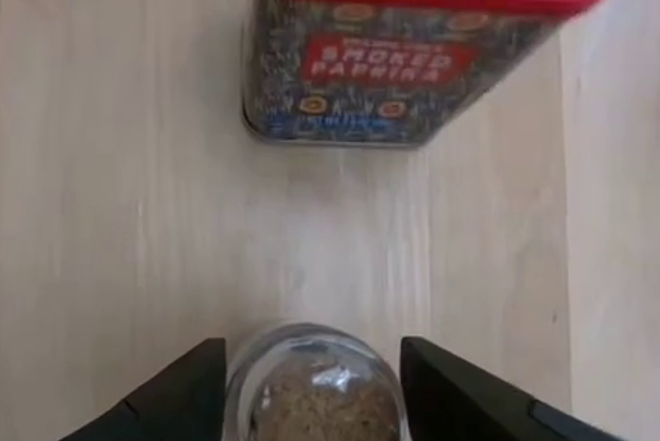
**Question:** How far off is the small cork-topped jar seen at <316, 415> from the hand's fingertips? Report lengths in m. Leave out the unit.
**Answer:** 0.016

